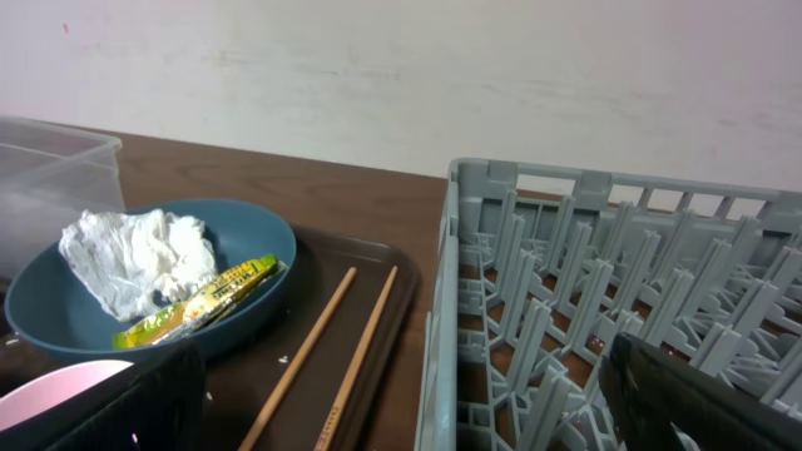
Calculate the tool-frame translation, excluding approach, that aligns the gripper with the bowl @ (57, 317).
left: 0.252 m; down: 0.115 m

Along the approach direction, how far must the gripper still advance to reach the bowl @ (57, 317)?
0.167 m

